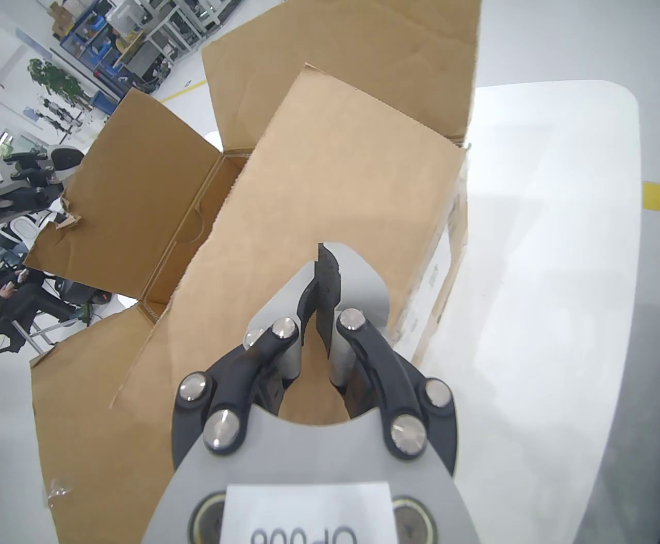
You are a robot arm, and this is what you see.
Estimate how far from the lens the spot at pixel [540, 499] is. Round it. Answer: 7in
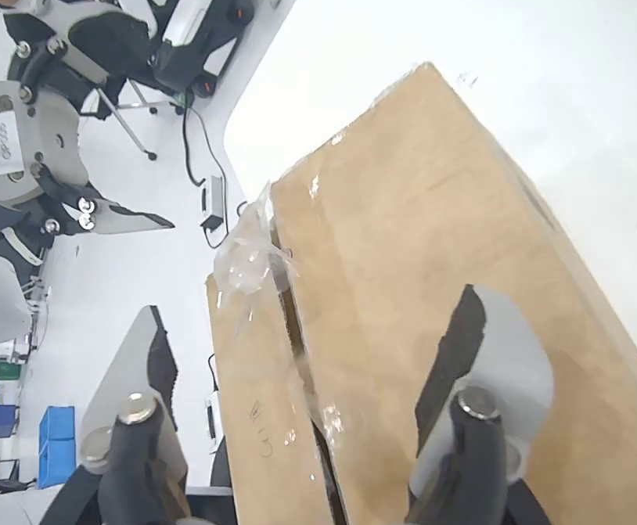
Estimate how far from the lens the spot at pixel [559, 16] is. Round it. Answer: 13in
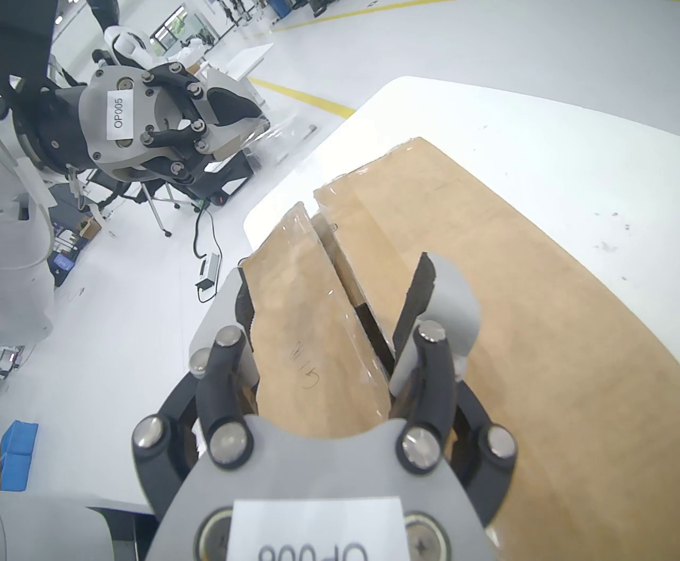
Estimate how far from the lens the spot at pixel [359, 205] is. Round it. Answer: 7in
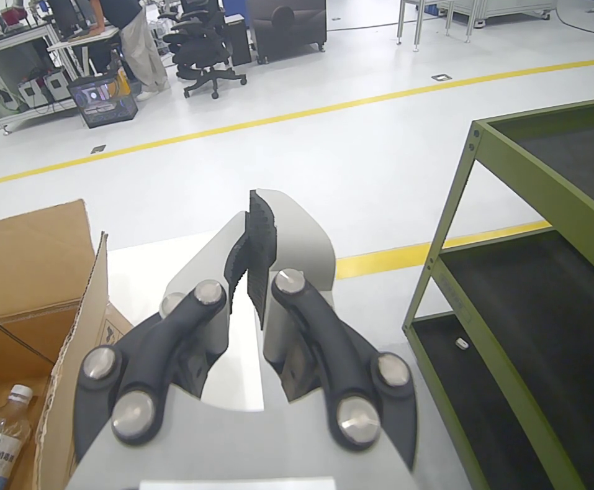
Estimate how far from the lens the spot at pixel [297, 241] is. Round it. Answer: 4in
